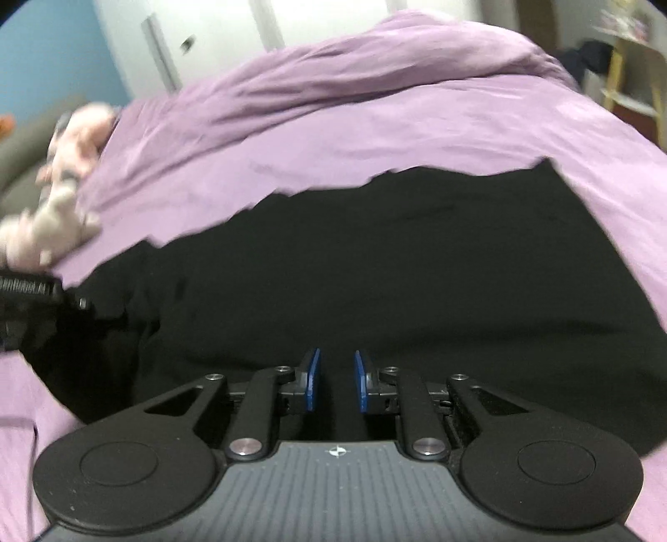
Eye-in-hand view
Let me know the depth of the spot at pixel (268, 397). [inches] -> About 3.1 in
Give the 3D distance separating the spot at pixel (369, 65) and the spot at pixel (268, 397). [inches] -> About 29.7 in
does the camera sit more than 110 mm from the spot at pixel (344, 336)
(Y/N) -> Y
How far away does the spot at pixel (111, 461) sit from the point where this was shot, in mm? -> About 41 mm
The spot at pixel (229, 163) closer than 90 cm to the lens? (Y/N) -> Y
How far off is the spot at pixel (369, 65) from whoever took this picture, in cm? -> About 59.9 cm
